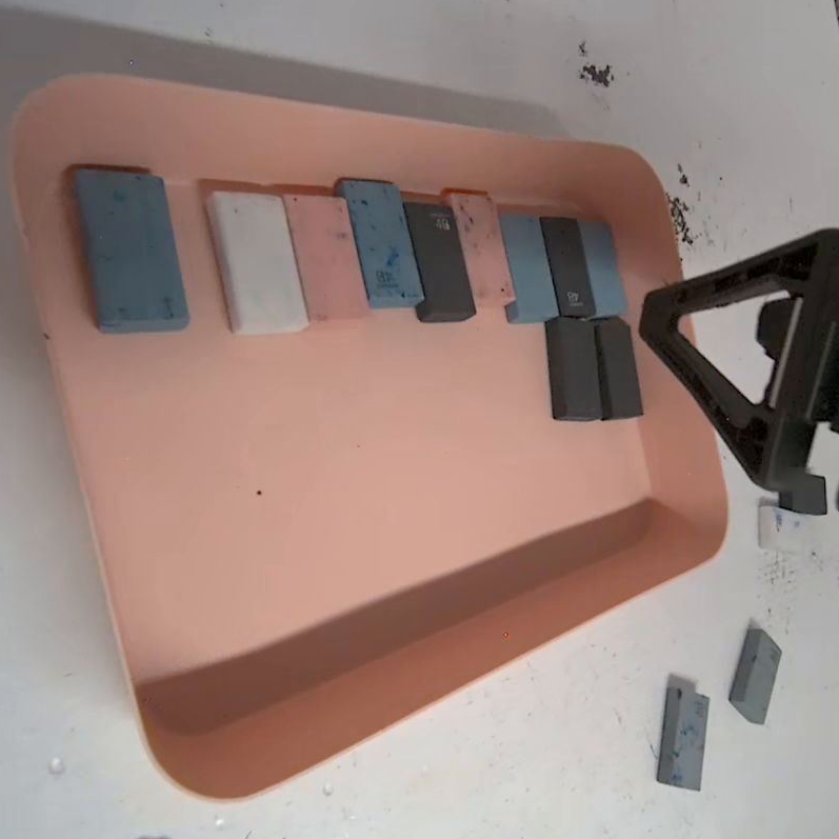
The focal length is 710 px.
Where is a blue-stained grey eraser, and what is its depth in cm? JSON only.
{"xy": [121, 200], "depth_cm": 21.5}
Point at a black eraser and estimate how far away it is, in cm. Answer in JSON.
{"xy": [430, 222], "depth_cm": 28.8}
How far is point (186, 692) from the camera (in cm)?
22.1
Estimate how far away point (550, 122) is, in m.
0.358
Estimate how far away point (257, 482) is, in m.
0.242
